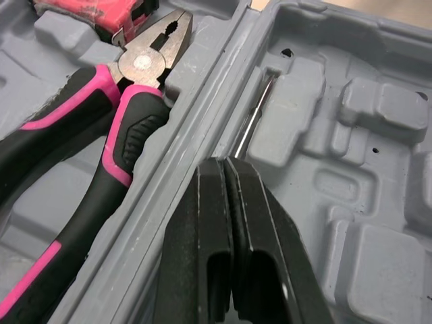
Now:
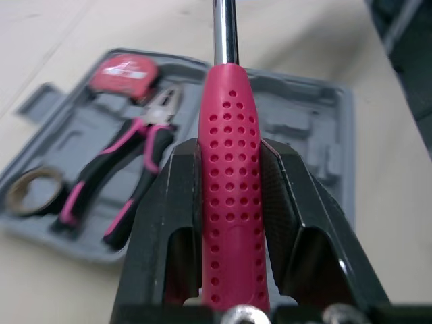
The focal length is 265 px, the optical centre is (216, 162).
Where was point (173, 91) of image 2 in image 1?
[174, 24]
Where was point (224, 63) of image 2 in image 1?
out of view
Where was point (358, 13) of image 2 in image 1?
out of view
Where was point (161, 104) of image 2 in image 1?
[151, 45]
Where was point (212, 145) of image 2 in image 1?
moved
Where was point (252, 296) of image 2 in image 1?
out of view
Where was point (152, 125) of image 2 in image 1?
[129, 84]
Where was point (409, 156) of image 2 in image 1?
out of view
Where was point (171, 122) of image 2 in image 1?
[163, 82]
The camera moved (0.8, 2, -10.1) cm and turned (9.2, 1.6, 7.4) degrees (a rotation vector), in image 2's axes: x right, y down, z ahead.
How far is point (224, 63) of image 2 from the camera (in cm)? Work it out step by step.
In image 1: out of view, so can't triangulate
Depth ≈ 10.2 cm
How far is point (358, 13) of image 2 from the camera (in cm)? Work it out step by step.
In image 1: out of view, so can't triangulate
Depth ≈ 34.6 cm
